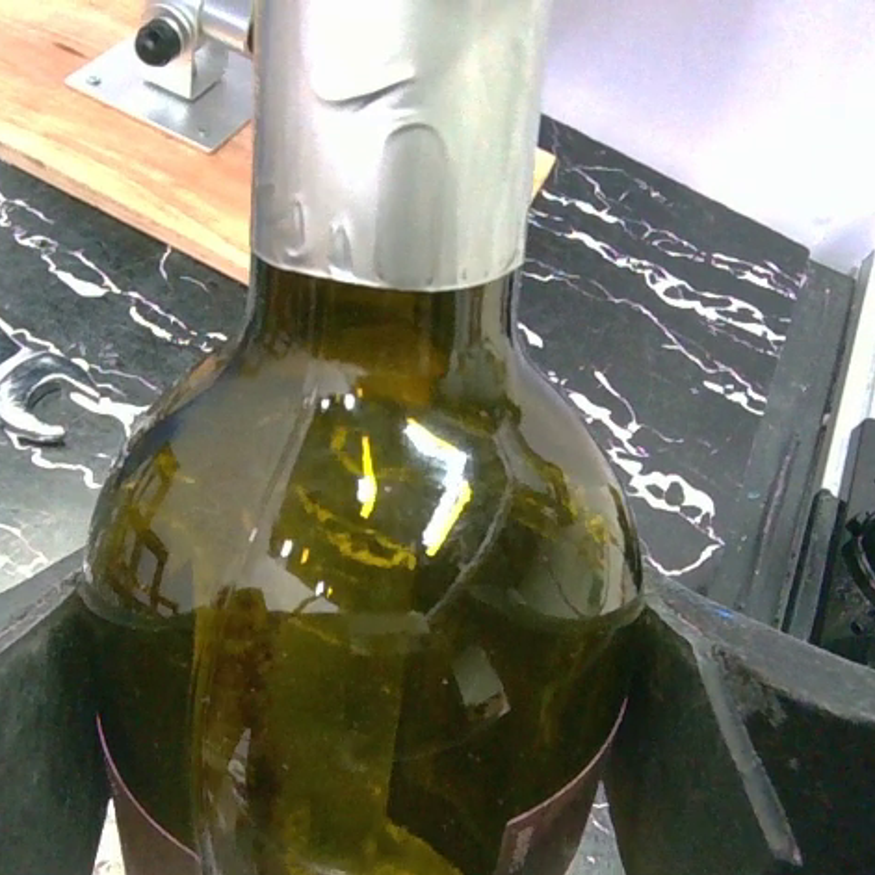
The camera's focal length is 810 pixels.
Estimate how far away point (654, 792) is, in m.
0.107
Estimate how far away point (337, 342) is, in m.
0.085
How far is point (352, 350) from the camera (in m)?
0.085
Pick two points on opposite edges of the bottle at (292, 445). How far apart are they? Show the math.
Real size ~ 5.9 cm
Edge pixels: (127, 445), (595, 445)
Size in the image = 595 - 127 = 468 px
